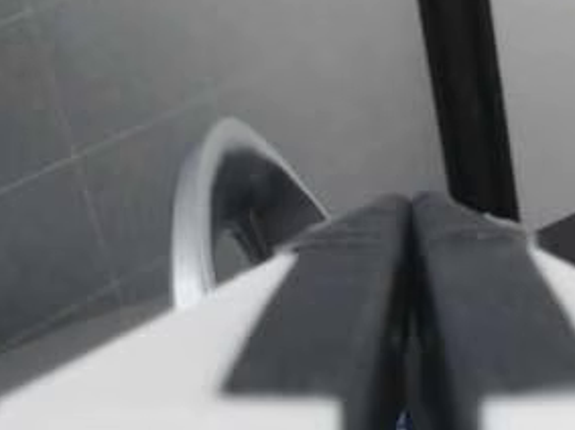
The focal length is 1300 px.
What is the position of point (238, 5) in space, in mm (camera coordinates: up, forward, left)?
(68, 418, 16)

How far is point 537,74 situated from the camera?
1.611 feet

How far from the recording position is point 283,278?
93 mm

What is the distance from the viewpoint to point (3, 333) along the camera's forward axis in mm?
408

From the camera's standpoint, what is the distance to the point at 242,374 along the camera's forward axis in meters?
0.074

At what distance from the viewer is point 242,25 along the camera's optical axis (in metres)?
0.422

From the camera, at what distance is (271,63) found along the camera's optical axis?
0.433 m

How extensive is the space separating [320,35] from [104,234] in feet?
0.324

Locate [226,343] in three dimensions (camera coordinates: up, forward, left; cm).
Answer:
(-0.8, 7.9, 0.4)

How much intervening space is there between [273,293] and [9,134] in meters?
0.308

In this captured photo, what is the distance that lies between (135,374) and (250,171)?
0.206m

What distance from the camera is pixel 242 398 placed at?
0.230 ft

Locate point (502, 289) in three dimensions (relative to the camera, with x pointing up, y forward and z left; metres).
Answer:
(-0.005, 0.088, -0.015)

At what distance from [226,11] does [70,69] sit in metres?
0.056

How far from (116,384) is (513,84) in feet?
1.403

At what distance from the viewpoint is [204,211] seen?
0.773 ft

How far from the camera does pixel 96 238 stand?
0.417m

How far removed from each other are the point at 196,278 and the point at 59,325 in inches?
8.11
